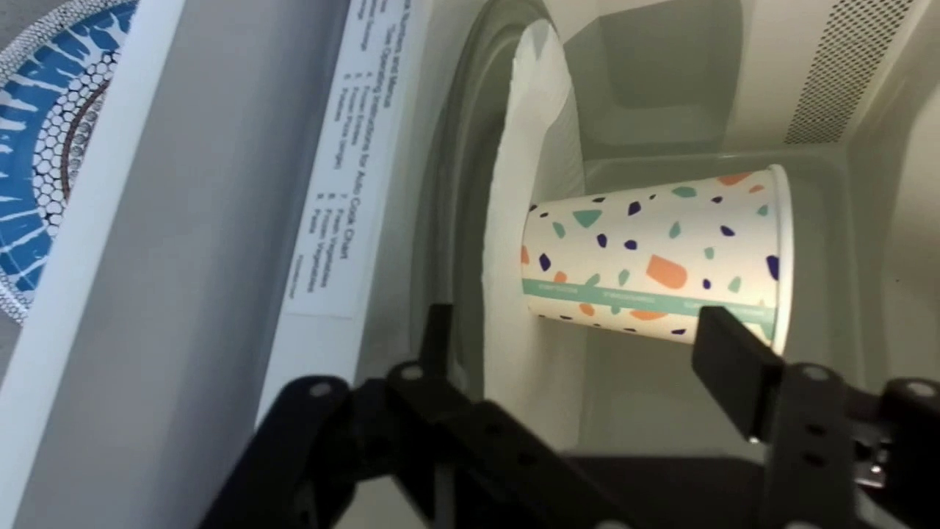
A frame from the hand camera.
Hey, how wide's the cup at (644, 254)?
2.7 inches
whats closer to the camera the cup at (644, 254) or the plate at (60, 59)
the cup
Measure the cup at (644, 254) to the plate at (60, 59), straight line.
24.1 inches
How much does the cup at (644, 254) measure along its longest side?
4.4 inches
